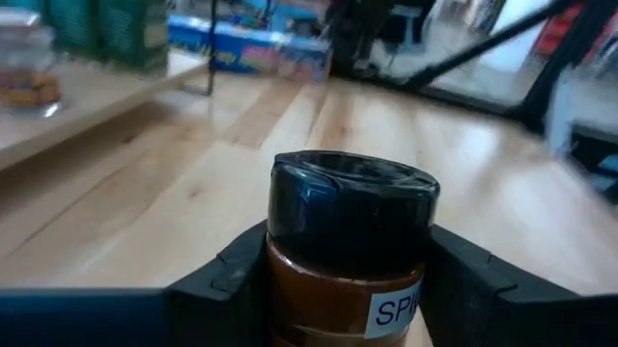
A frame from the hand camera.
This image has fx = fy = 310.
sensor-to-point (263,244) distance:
81 millimetres
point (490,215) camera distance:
310 millimetres
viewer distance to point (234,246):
80 millimetres
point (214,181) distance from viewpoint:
268 millimetres
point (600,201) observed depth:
385 millimetres
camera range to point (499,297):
56 millimetres
